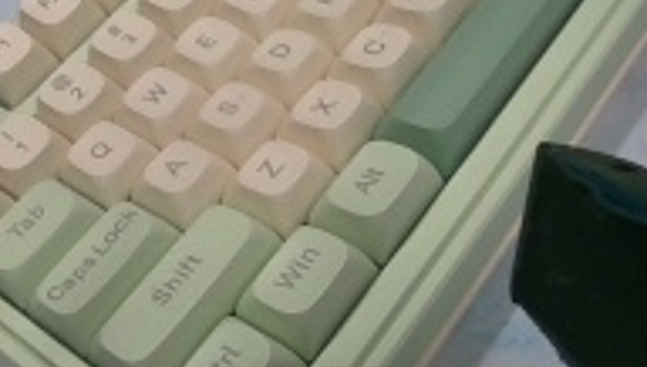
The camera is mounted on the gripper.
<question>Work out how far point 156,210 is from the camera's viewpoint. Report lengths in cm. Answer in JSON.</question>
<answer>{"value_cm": 15.2}</answer>
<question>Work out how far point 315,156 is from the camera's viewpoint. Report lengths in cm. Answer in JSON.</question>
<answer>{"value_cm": 15.1}</answer>
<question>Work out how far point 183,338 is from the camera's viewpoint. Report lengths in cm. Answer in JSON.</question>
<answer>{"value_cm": 13.1}</answer>
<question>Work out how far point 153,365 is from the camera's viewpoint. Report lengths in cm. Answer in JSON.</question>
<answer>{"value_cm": 12.7}</answer>
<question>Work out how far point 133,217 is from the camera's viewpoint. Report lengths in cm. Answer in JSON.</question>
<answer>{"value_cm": 14.6}</answer>
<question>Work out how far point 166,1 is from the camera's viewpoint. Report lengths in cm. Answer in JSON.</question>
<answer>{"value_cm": 18.3}</answer>
